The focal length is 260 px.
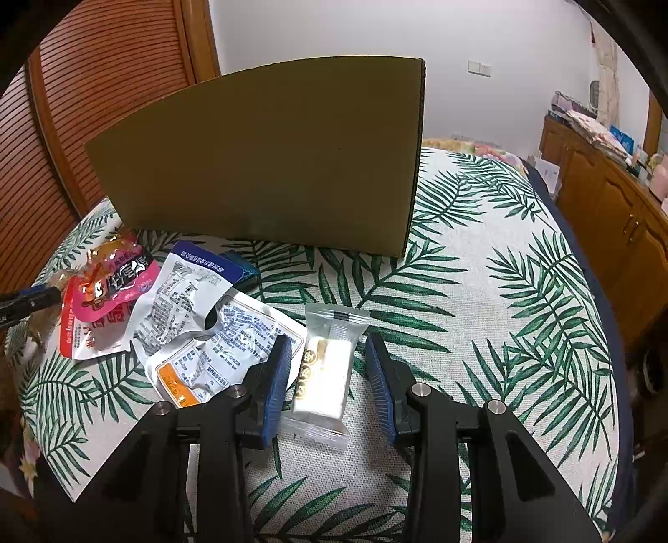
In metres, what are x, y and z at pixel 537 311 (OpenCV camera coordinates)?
(0.139, 0.023, 0.128)

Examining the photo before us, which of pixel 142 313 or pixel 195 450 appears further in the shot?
pixel 142 313

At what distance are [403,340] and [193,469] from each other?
128 mm

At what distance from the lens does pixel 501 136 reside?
1422mm

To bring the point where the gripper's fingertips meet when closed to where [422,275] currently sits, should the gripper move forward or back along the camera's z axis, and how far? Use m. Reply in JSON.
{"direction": "forward", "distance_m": 0.029}

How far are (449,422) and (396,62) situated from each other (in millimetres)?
135

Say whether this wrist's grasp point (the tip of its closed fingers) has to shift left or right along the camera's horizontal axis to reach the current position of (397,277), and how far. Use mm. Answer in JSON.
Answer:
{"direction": "right", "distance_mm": 43}

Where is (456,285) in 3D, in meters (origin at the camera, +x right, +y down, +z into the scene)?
(0.083, 0.006, 0.150)

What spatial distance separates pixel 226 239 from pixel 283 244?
0.053 meters

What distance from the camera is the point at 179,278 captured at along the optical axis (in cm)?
14.0

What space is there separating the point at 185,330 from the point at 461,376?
147mm

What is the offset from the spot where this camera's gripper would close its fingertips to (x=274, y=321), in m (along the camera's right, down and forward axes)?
(-0.029, -0.012, 0.007)

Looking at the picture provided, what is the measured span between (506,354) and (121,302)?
24.9cm

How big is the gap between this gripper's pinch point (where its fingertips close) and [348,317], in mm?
19

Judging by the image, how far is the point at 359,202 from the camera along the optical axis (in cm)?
14.2

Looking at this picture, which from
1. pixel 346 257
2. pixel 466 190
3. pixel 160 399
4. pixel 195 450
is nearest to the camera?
pixel 195 450

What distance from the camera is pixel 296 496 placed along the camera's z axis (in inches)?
3.19

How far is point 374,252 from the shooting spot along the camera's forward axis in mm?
170

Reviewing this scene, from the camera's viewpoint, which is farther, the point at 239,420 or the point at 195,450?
the point at 195,450

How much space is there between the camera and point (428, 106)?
146.8 centimetres

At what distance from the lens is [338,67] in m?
0.086

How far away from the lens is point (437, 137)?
163.2 cm

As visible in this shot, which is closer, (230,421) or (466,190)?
(230,421)

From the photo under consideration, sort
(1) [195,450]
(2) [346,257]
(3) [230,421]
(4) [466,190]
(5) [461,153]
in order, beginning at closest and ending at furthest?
1. (3) [230,421]
2. (1) [195,450]
3. (2) [346,257]
4. (4) [466,190]
5. (5) [461,153]

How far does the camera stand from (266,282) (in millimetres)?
163

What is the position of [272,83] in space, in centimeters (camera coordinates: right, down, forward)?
(-2.7, -9.4, 9.7)

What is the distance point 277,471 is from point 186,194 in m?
0.193
